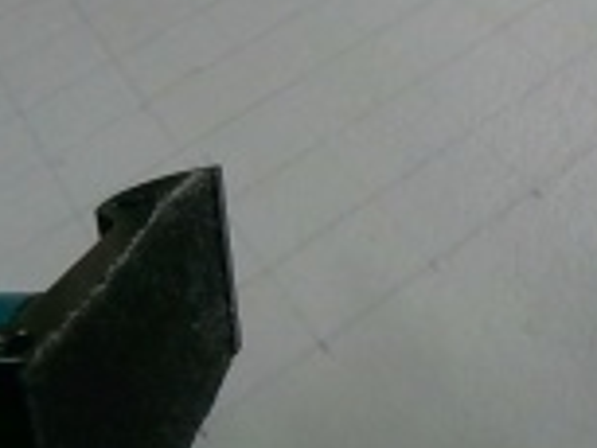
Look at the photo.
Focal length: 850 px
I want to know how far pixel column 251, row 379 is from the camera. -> Pixel column 251, row 379 sits about 5.9 inches away.
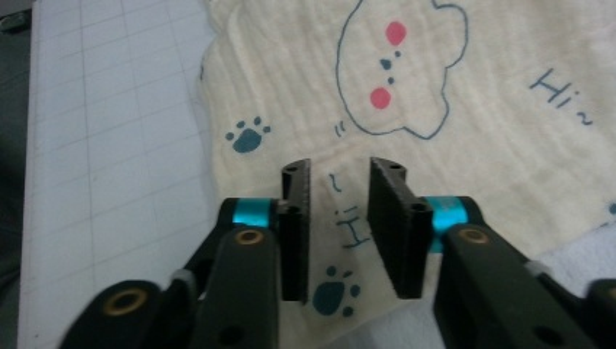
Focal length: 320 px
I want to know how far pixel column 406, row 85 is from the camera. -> Pixel column 406, row 85 sits about 5.3 inches away.
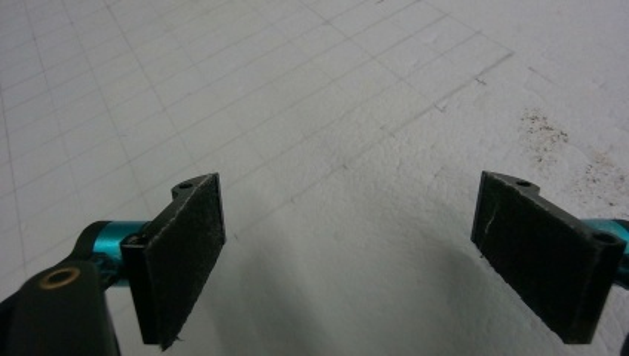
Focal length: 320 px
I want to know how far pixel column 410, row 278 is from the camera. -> Pixel column 410, row 278 sits about 3.9 inches away.
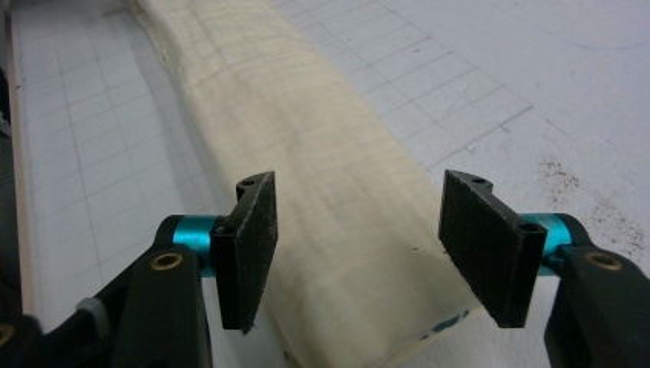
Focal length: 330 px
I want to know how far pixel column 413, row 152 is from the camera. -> Pixel column 413, row 152 sits about 6.3 inches away.
